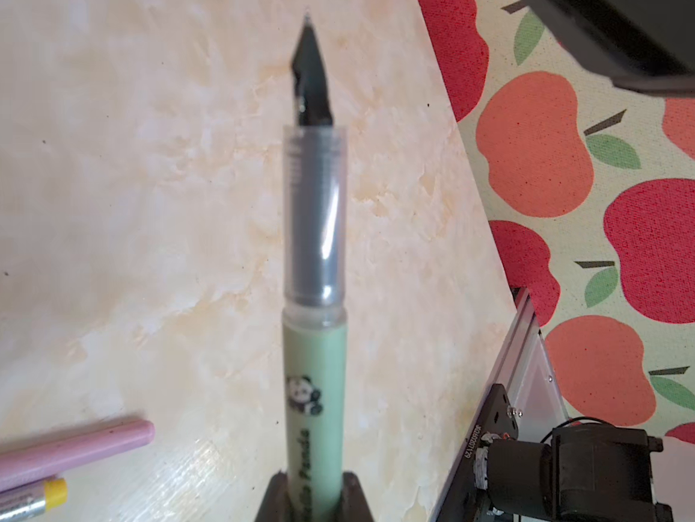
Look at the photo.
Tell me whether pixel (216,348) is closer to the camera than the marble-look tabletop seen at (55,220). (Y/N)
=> N
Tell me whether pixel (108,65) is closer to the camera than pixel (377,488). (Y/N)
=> Y
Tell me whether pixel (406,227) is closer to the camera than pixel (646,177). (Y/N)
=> Y
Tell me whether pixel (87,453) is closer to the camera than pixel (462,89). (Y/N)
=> Y
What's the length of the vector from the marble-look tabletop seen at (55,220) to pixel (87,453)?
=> roughly 0.09 m
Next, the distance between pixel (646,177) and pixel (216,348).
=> Around 0.56 m.
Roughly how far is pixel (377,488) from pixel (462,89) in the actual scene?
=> It's about 0.51 m.
